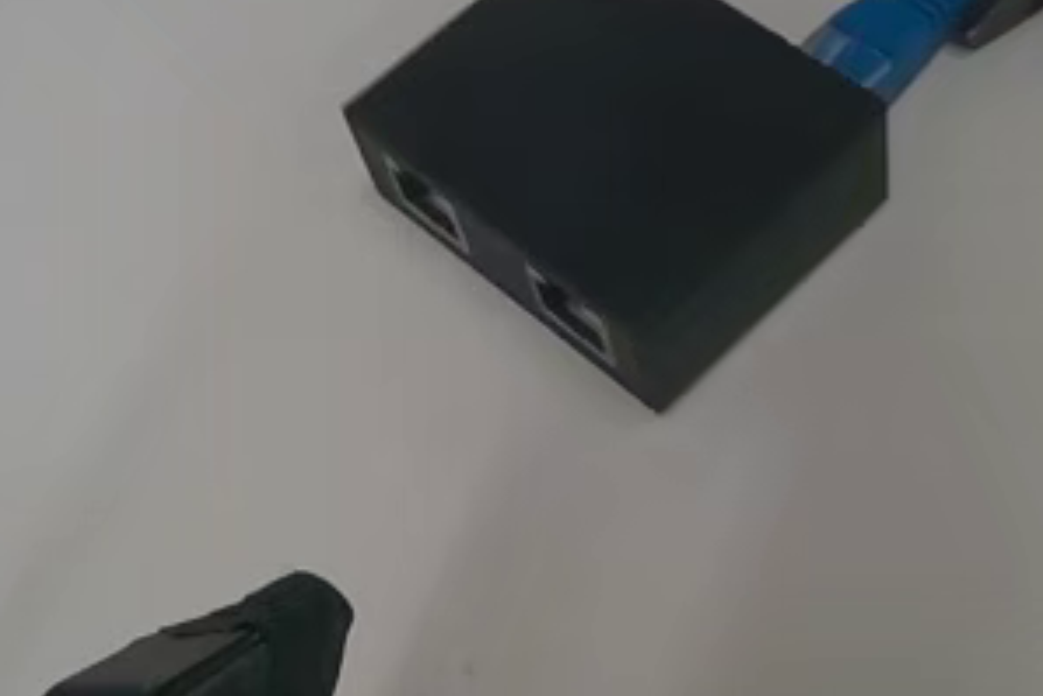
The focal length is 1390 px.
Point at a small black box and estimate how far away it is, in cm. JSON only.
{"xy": [621, 148], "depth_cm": 17.3}
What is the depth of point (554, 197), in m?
0.171
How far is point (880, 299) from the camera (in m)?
0.179
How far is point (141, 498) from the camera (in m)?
0.179
